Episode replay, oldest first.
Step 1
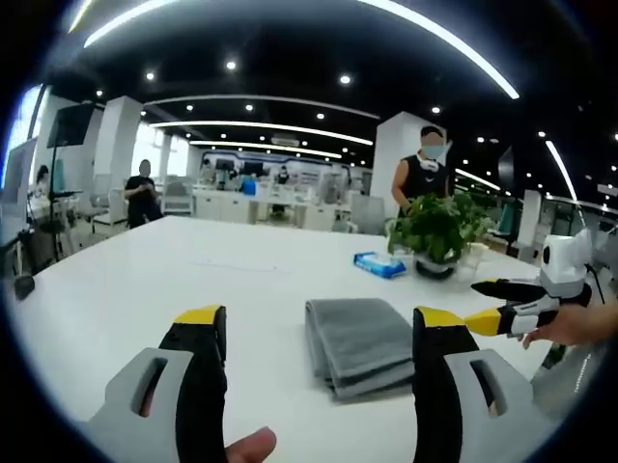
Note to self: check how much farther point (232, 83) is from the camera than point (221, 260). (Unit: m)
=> 2.118
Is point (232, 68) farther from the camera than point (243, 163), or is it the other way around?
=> point (243, 163)
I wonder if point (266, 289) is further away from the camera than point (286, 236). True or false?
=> false
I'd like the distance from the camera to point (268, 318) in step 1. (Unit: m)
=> 0.359
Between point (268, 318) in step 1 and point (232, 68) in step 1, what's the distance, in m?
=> 3.509
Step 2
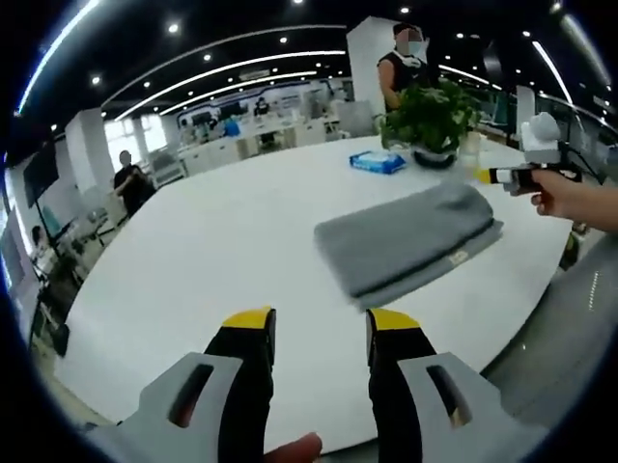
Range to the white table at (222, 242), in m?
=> 0.407
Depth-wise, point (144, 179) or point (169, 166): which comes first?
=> point (144, 179)
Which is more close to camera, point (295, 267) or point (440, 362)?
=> point (440, 362)
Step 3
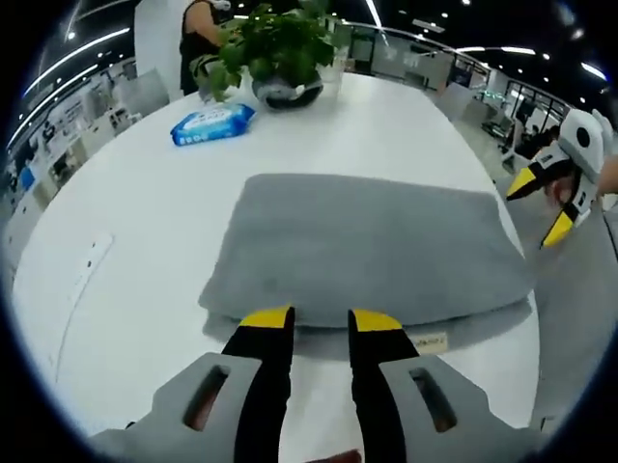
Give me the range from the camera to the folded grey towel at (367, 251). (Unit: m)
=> 0.193
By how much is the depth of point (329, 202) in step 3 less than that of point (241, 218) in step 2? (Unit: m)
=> 0.260
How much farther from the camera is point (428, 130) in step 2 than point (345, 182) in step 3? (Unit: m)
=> 0.232
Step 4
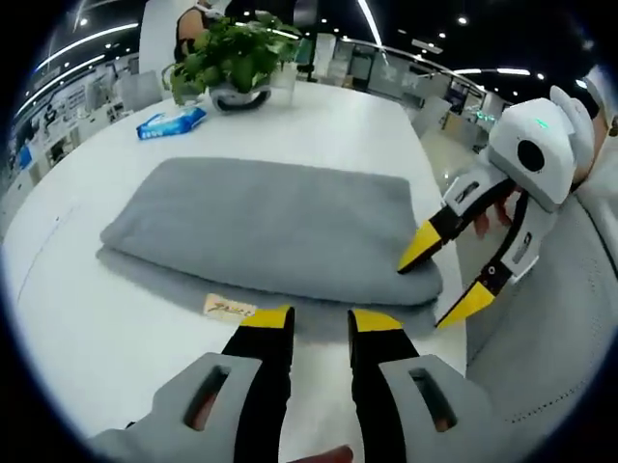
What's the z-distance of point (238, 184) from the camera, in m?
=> 0.214
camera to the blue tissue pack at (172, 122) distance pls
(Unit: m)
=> 0.326
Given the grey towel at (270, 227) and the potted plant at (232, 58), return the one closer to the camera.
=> grey towel
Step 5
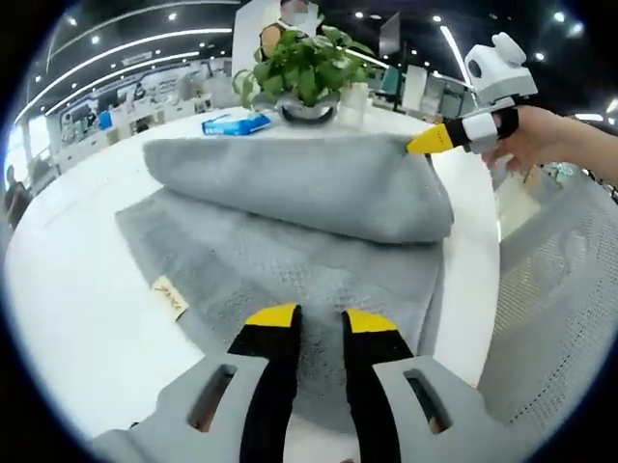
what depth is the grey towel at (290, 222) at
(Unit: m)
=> 0.184
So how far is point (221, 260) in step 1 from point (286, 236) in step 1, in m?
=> 0.468
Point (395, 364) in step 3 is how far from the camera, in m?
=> 0.059
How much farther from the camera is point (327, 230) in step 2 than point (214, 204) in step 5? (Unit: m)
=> 0.175
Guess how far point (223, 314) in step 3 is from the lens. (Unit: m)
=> 0.140
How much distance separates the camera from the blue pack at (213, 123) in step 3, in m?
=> 0.319
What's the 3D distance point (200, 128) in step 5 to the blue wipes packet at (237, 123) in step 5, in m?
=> 0.214
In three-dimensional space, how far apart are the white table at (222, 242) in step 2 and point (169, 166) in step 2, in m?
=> 2.600
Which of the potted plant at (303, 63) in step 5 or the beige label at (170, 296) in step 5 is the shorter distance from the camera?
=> beige label
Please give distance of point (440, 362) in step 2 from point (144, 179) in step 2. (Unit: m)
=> 2.875
